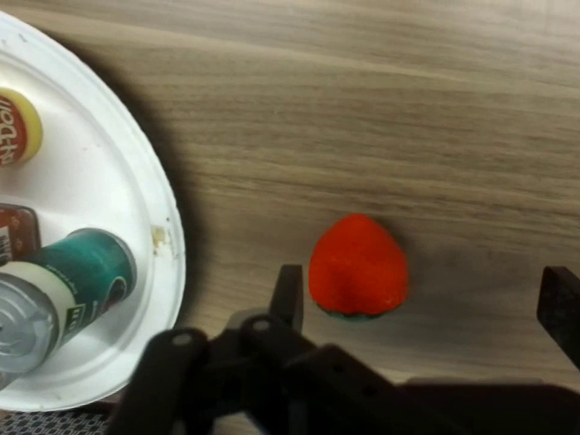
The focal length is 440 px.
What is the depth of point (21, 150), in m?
0.216
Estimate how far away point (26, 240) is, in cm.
23.4
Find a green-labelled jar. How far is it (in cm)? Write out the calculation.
Pixel: (90, 270)
Opposite edges: (26, 260), (68, 341)
Size in the image = √((68 − 26)² + (341 − 260)²) = 91 px
Actual size ≈ 4.0 cm
Distance from the camera = focal length × actual size / size in the image = 440 × 4.0 / 91 = 19.3 cm
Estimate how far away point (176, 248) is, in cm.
21.6
